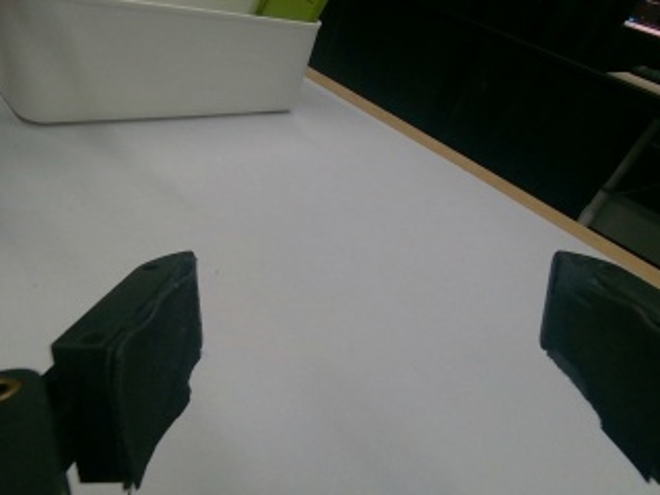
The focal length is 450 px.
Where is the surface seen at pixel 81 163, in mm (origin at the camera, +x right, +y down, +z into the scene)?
(-172, -58, 309)

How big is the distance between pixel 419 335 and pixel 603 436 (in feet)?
0.363

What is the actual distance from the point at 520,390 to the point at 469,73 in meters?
1.436

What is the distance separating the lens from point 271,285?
264mm

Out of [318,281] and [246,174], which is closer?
[318,281]

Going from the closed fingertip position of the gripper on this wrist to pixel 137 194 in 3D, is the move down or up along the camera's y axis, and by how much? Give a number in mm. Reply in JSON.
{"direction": "up", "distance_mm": 42}

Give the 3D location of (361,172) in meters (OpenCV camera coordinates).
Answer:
(0.030, -0.071, 0.423)

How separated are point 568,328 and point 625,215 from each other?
179.0 cm

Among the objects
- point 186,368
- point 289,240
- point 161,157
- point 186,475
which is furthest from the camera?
point 161,157

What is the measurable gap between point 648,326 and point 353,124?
475 millimetres

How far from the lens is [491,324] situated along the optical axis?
0.962 ft

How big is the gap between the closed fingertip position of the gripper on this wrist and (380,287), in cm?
18.2

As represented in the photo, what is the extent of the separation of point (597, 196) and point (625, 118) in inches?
11.43

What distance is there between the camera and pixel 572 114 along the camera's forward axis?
5.509 ft

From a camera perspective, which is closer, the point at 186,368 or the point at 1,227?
the point at 186,368

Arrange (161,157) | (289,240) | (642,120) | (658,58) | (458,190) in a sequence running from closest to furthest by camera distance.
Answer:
(289,240), (161,157), (458,190), (658,58), (642,120)

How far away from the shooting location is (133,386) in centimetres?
6.6

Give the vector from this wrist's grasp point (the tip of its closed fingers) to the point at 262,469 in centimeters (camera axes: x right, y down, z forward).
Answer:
(-3.6, 8.1, 6.5)

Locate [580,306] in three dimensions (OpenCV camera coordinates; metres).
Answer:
(0.048, 0.011, 0.086)

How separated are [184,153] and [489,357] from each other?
27.0 centimetres

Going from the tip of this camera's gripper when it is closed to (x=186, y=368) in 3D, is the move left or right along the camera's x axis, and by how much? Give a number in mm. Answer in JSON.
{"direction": "left", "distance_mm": 37}

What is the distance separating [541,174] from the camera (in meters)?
1.811

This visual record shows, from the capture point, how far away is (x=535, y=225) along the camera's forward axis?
43.7 centimetres

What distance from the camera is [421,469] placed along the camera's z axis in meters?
0.197

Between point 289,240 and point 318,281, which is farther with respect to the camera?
point 289,240

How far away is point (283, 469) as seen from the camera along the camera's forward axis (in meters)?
0.179

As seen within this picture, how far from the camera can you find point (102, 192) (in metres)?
0.289
